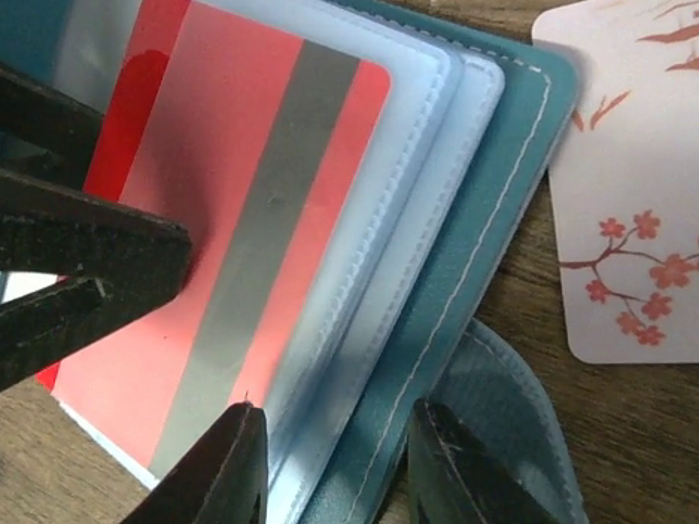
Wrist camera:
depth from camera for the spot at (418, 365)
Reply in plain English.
Looking through the camera, the spot at (418, 365) is about 9.4 cm away.

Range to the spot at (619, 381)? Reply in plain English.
The depth of the spot at (619, 381) is 8.8 cm.

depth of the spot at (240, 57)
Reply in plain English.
The spot at (240, 57) sits 9.7 cm from the camera.

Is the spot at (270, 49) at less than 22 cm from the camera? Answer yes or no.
yes

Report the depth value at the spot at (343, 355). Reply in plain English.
The spot at (343, 355) is at a depth of 9.5 cm.

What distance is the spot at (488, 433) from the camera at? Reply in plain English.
The z-distance from the camera to the spot at (488, 433) is 9.3 cm.

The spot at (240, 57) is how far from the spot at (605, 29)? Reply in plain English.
The vector from the spot at (605, 29) to the spot at (240, 57) has a length of 5.8 cm.

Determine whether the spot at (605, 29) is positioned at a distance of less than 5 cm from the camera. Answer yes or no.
no

